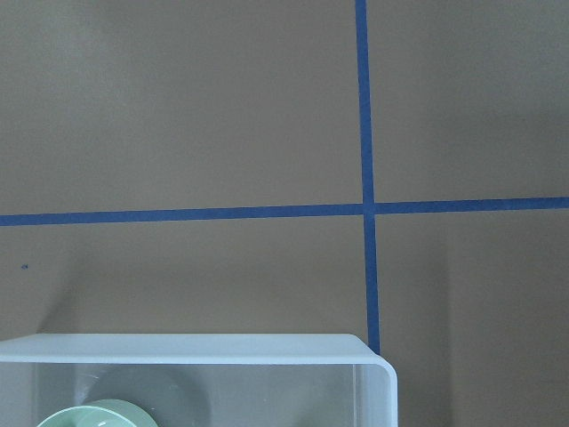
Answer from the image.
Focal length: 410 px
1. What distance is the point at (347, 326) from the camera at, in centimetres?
36.5 centimetres
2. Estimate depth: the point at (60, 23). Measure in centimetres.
39.2 centimetres
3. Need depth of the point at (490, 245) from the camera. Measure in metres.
0.360 metres
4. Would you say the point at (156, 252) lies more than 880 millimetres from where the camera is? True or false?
false
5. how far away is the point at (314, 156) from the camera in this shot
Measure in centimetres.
37.3 centimetres
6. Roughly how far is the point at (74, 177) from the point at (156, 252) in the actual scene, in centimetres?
10.5 centimetres
